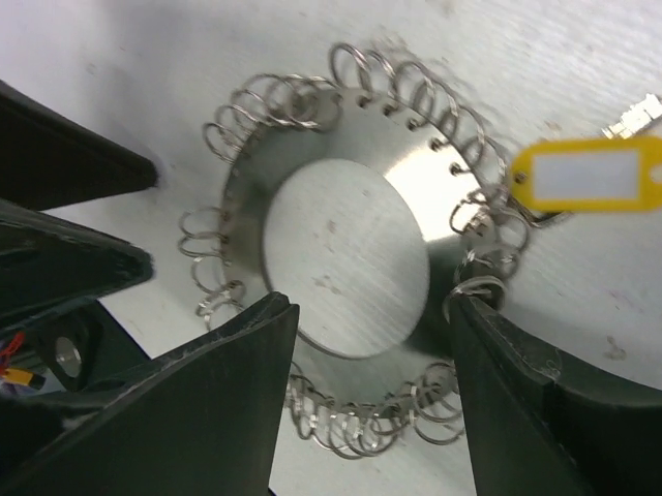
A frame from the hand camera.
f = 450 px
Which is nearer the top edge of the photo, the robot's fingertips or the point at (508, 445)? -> the robot's fingertips
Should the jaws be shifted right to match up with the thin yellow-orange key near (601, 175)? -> yep
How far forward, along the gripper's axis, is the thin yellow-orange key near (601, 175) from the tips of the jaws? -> 0.9 in
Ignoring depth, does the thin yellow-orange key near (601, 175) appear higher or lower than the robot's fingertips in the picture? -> higher
